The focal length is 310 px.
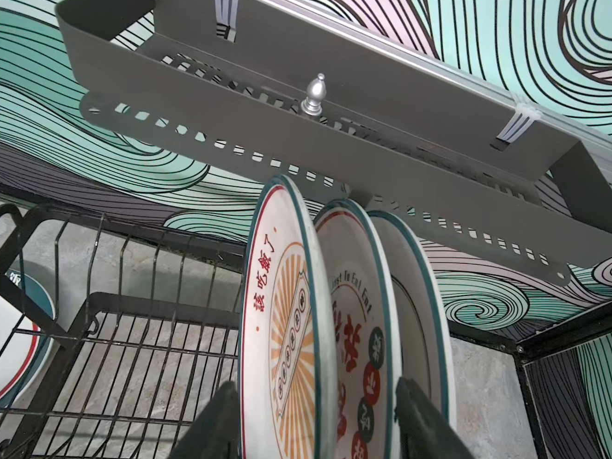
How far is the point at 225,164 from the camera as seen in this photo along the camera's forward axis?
20.9cm

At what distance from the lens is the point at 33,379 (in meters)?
0.39

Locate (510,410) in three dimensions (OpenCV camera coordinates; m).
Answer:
(0.369, 0.303, 0.561)

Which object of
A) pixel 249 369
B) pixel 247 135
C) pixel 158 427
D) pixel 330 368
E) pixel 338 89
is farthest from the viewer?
pixel 158 427

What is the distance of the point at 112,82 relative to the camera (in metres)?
0.18

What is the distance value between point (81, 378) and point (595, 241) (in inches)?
21.23

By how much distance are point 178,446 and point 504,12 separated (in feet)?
1.12

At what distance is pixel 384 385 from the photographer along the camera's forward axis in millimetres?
118

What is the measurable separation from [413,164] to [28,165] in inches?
22.31

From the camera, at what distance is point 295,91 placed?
29.1 centimetres

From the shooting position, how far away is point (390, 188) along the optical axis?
207 millimetres

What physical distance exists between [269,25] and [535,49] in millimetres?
235

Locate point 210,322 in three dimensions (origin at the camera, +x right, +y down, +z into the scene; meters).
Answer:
(-0.139, 0.126, 0.464)

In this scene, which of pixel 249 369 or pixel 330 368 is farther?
pixel 249 369

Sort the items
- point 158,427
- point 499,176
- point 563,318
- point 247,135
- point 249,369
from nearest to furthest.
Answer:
point 247,135 → point 249,369 → point 499,176 → point 158,427 → point 563,318

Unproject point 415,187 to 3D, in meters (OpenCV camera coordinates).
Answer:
(0.072, -0.026, 0.203)

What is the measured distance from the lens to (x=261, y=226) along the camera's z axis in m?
0.24

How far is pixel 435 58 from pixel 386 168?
0.531 feet

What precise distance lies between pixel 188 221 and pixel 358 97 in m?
0.36

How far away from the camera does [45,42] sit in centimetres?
33.4

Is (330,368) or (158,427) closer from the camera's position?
(330,368)

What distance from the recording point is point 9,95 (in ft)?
1.28

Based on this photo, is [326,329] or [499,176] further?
[499,176]
